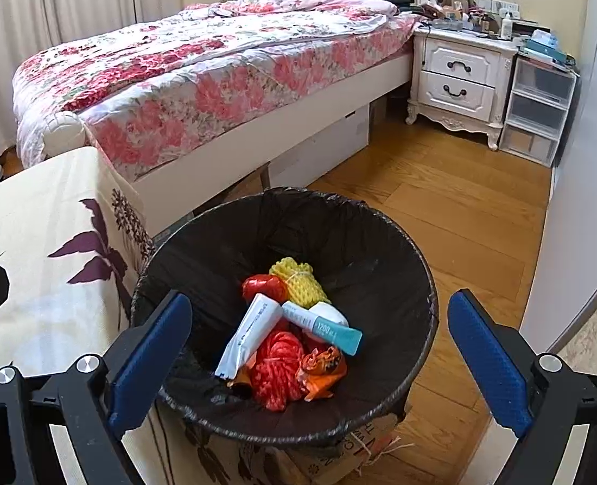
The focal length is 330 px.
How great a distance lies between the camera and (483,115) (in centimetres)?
141.0

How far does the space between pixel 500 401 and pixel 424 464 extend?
731mm

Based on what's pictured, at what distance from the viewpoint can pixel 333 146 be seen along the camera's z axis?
1.36 metres

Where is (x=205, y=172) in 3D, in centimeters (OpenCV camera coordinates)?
(-25.7, -18.7, 88.0)

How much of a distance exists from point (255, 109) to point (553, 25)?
68.40 inches

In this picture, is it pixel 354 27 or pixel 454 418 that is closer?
pixel 454 418

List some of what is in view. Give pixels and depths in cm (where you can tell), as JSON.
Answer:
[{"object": "trash bin", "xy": [406, 265], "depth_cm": 30.9}, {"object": "red wrapper", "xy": [262, 285], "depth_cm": 35.2}, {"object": "wooden floor", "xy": [472, 200], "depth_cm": 122.6}, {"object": "red net ball", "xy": [278, 363]}, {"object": "white tube", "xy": [249, 335], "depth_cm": 31.3}, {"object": "white nightstand", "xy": [460, 81], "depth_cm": 138.1}]

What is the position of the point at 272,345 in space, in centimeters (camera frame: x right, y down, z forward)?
(-2.6, 10.2, 32.1)

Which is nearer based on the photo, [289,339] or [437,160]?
[289,339]

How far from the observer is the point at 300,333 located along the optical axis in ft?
1.11

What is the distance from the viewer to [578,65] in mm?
1145

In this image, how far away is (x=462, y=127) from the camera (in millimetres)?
1545

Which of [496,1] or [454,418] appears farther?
[496,1]

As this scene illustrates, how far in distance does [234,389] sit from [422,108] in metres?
1.75

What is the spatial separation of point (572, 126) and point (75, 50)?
2.75 m

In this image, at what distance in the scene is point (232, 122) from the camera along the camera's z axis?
34.10 inches

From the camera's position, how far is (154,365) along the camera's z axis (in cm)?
8.4

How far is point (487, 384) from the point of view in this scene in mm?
78
